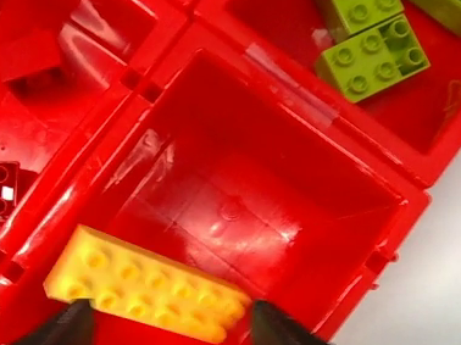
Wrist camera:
Operator: If a tool must reach the smaller lime brick seen at column 382, row 56 from the side facing the yellow brick seen at column 129, row 282, is that left or right, from the camera's view?
Robot: left
Operator: If someone who confuses left with right were asked to point at the object on the right here, which would they point at, the smaller lime brick seen at column 382, row 56 or the yellow brick seen at column 129, row 282?
Robot: the yellow brick
